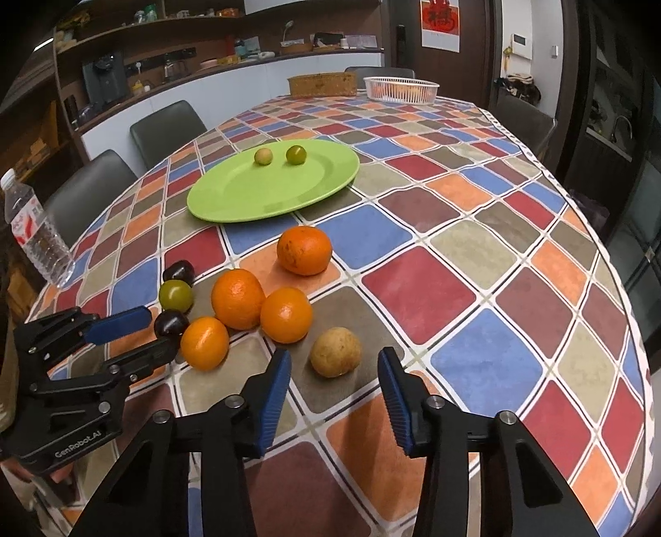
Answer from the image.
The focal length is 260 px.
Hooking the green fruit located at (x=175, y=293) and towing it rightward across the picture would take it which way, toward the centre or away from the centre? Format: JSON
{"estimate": "toward the centre"}

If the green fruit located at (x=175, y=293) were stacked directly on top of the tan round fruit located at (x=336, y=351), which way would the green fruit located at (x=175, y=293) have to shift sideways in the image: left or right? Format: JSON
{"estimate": "right"}

